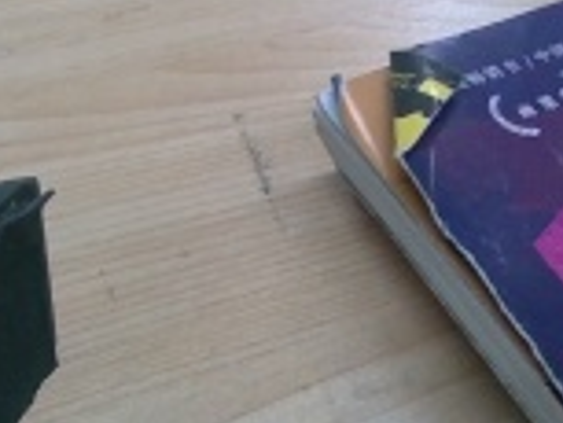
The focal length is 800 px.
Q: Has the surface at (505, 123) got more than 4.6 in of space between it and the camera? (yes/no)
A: yes
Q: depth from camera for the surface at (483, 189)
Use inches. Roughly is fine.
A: The depth is 6 in.
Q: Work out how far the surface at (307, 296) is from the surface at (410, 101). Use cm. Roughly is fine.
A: Straight line: 5 cm.
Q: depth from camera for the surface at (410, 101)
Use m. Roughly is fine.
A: It's about 0.17 m away.
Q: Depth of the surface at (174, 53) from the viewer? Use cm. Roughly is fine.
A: It's about 23 cm away.
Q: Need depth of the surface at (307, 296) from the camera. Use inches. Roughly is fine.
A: I'd estimate 7 in.
